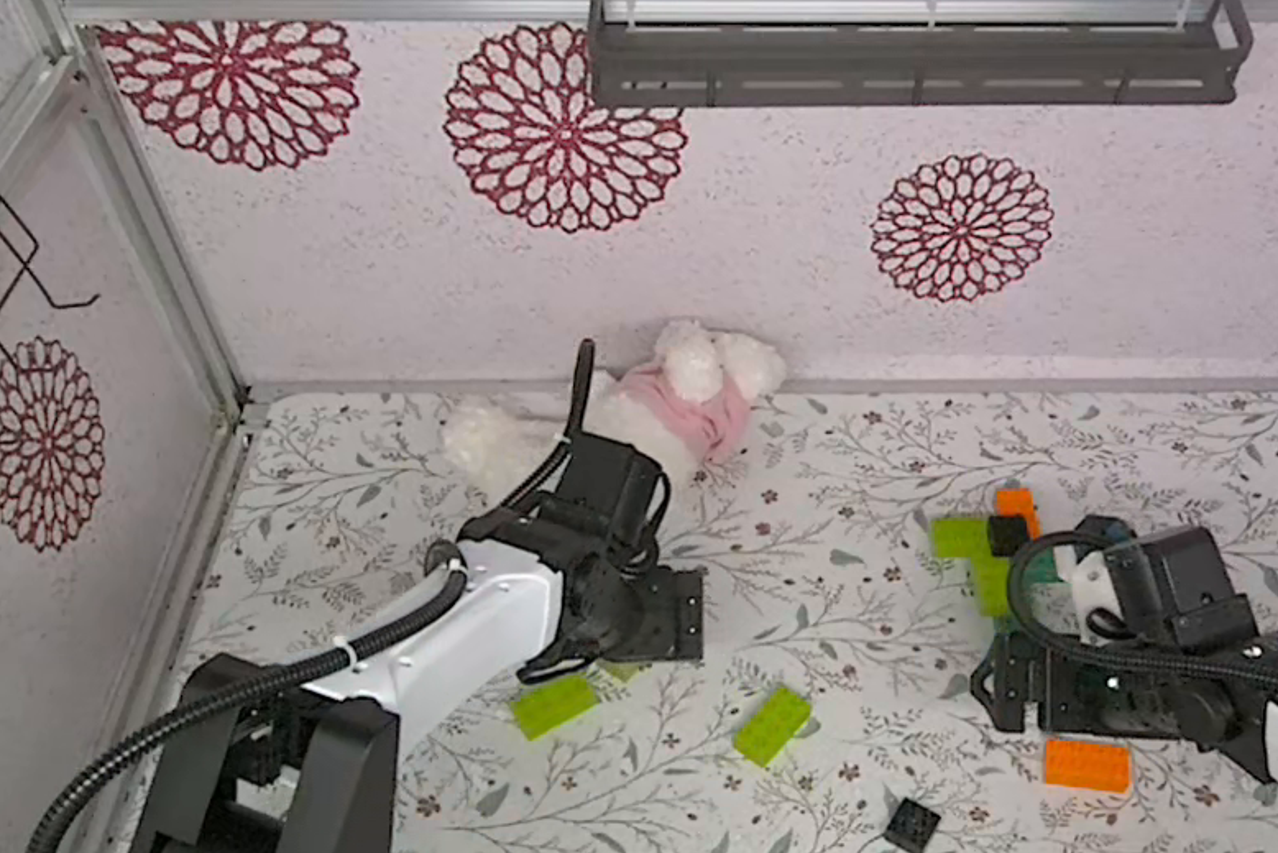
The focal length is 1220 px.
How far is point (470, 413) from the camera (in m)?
1.105
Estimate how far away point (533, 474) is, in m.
0.779
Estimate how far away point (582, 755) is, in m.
0.983
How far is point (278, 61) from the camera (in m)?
1.000
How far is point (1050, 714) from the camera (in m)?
0.793
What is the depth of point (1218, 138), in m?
1.071
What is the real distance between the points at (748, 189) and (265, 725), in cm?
71.6
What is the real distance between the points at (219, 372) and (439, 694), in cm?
78.7
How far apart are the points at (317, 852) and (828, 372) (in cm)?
86.6
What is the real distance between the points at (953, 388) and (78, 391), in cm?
80.3
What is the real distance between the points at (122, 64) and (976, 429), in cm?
82.0
